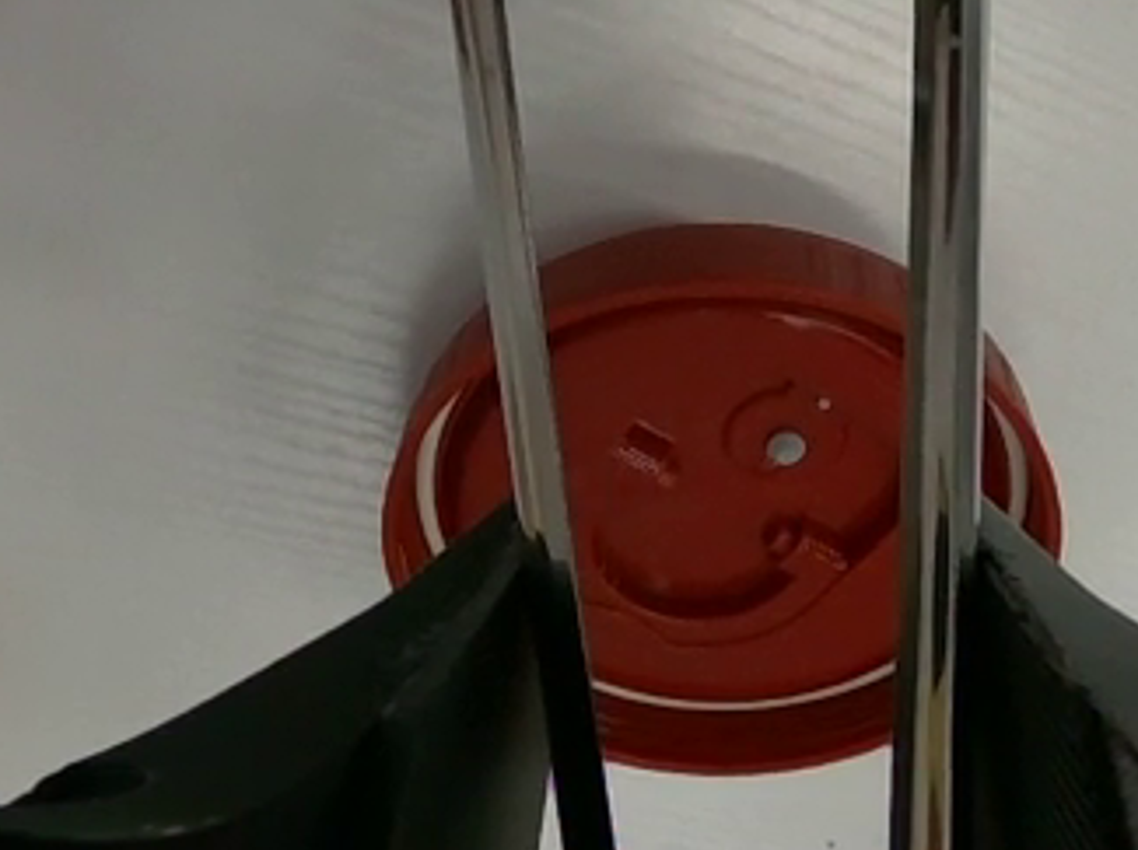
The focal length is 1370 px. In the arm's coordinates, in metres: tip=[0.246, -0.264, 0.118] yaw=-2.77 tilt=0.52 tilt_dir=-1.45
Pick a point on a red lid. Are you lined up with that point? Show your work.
Red lid: pixel (730, 358)
Where the gripper would land: (683, 308)
Offset right in the image: about 0.008 m
Offset up in the image: about -0.011 m
Image right, in the arm's axes = (cos(yaw), sin(yaw)) = (cos(-2.77), sin(-2.77)) = (-0.932, -0.363)
Image up, in the arm's axes = (-sin(yaw), cos(yaw)) = (0.363, -0.932)
Move = offset right * image right + offset up * image up = 0.008 * (-0.932, -0.363) + (-0.011) * (0.363, -0.932) = (-0.011, 0.007) m
New position = tip + move = (0.246, -0.264) + (-0.011, 0.007) = (0.235, -0.257) m
Length of the move = sqrt((-0.011)^2 + 0.007^2) = 0.013 m
Lined up (within 0.02 m)? 0.013 < 0.02, so yes
